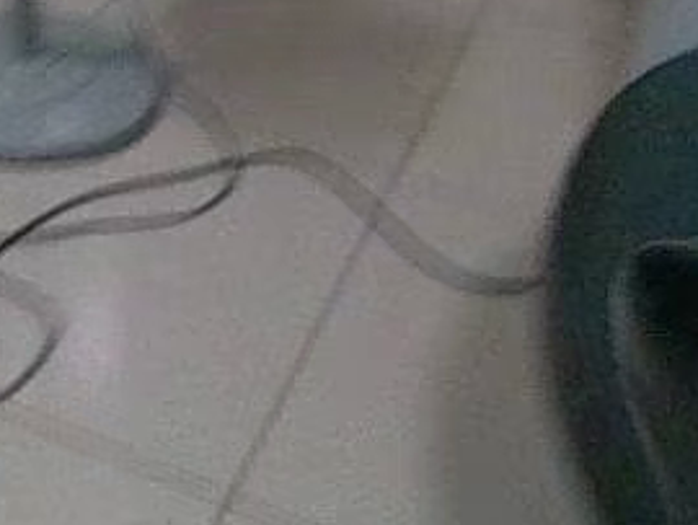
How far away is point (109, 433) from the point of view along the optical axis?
94.7 centimetres

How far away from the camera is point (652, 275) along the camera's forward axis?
10.3 cm

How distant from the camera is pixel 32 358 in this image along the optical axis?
99.2cm

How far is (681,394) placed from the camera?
0.098m

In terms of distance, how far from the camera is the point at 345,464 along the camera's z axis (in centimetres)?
96.4

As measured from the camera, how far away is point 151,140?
126.8 cm

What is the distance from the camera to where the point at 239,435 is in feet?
3.179

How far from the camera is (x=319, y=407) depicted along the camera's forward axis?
1.004 metres
